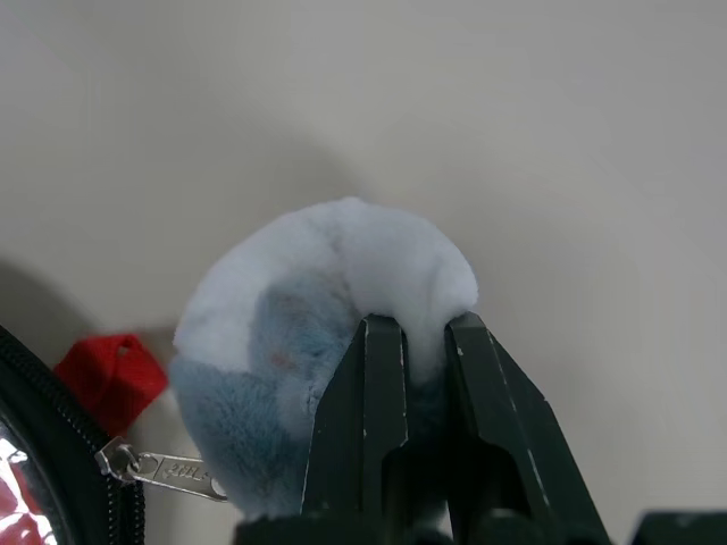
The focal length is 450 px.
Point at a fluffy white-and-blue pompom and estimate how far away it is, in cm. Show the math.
Position in the image: (323, 329)
Edges: (187, 430), (460, 252)
Size in pixels = √((460 - 187)² + (430 - 252)²) = 326 px
Physical size ≈ 6.4 cm
Distance = focal length · physical size / size in pixels = 450 · 6.4 / 326 = 8.8 cm
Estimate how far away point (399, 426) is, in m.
0.061
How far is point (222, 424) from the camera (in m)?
0.085
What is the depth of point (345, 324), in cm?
8.8
